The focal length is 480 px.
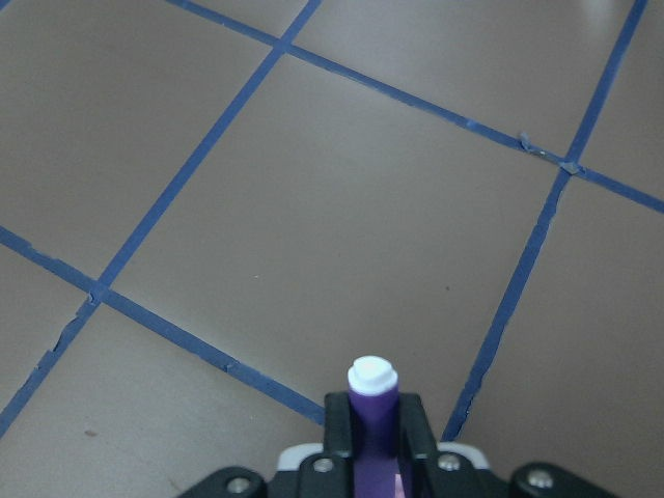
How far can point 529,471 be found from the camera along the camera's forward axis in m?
0.107

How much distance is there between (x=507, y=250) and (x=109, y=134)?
30.7 cm

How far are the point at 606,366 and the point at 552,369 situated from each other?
35mm

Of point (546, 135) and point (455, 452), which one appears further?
point (546, 135)

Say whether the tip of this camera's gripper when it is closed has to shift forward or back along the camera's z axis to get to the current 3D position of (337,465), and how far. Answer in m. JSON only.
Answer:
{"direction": "back", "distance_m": 0.048}

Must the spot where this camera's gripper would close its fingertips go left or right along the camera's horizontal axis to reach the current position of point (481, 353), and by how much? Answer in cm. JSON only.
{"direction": "right", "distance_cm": 8.1}

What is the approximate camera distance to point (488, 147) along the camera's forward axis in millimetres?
362

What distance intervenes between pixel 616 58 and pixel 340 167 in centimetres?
24.9

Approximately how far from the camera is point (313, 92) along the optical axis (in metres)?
0.381

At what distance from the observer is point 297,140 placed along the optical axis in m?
0.365

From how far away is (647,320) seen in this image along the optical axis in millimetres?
314

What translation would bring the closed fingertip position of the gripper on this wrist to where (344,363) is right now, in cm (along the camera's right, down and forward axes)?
(-0.6, 1.4, 14.3)

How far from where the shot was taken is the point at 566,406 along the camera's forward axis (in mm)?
294

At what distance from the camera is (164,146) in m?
0.363

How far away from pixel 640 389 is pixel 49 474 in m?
0.361

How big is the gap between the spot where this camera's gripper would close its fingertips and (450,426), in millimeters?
150

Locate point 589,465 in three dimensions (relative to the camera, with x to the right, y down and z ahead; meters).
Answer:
(0.150, 0.126, 0.282)

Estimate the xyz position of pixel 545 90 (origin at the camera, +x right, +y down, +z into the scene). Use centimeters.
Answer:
(16.7, -12.7, 38.1)

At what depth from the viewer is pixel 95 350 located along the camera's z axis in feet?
1.009

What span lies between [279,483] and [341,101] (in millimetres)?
322

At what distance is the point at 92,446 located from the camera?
0.940 ft

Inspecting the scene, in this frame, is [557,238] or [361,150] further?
[361,150]

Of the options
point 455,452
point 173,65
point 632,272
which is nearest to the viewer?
point 455,452

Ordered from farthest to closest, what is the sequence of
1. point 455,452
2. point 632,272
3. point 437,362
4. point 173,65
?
point 173,65
point 632,272
point 437,362
point 455,452

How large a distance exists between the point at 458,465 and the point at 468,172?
0.274 metres

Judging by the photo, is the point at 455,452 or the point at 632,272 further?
the point at 632,272

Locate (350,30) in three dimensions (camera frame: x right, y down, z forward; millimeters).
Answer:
(13, -186, 405)
